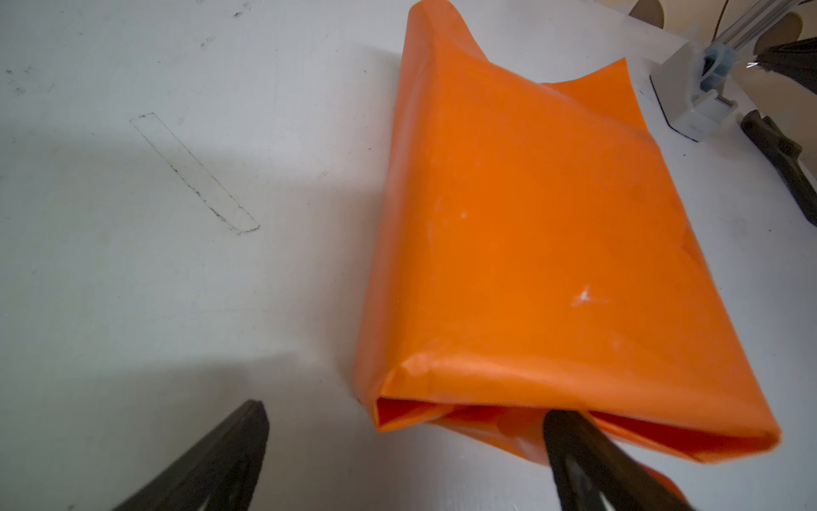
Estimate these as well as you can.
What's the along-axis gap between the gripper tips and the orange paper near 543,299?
I'd say 2.0 centimetres.
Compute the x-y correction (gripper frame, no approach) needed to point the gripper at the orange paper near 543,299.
It's 4.7 centimetres right and 3.0 centimetres up in the gripper's frame.
